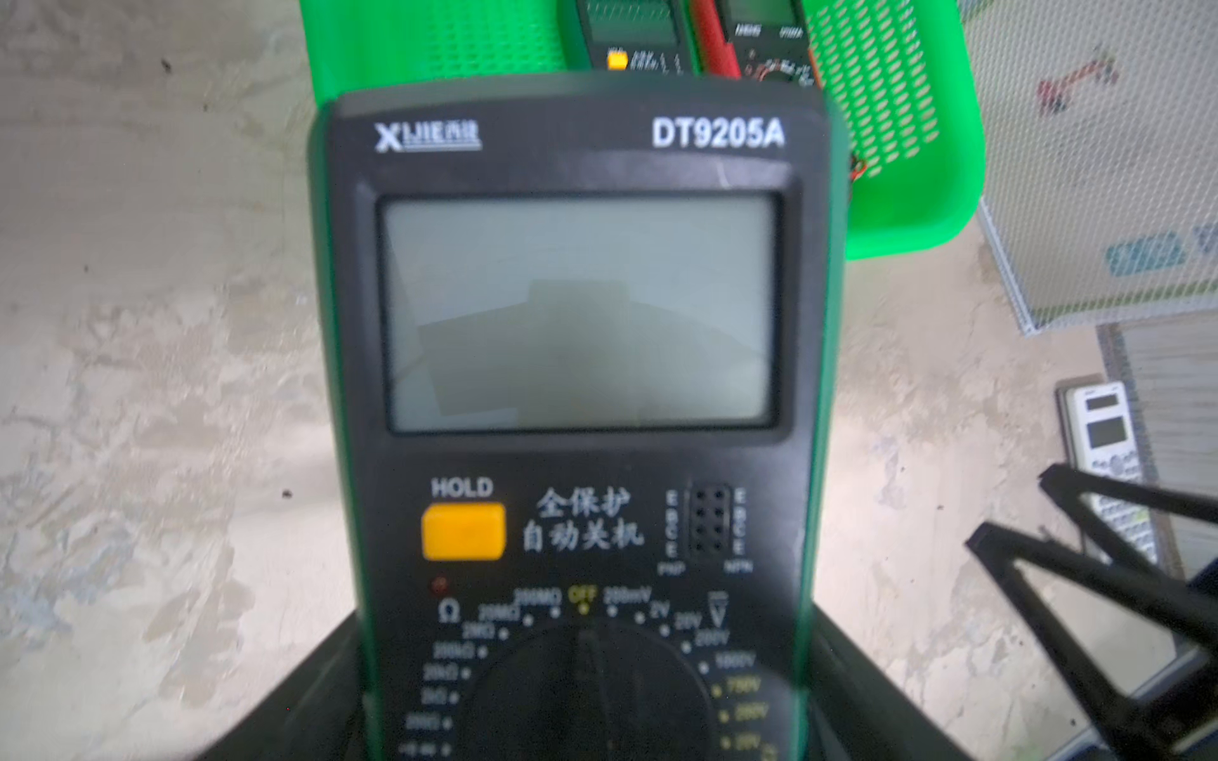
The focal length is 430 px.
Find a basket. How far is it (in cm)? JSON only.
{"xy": [885, 45], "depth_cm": 29.0}
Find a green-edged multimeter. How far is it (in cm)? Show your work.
Pixel: (619, 35)
Edge pixels: (561, 37), (688, 37)
Apparent size = 688 - 561 = 127 px
Physical size ≈ 8.6 cm
Depth = focal length × physical size / apparent size = 430 × 8.6 / 127 = 29.1 cm
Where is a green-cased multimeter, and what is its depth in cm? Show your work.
Pixel: (581, 239)
Edge pixels: (334, 416), (828, 416)
Apparent size = 828 - 334 = 494 px
Physical size ≈ 7.8 cm
Depth = focal length × physical size / apparent size = 430 × 7.8 / 494 = 6.8 cm
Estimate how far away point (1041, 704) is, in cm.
37.3
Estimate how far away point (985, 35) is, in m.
0.36
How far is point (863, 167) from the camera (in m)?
0.31
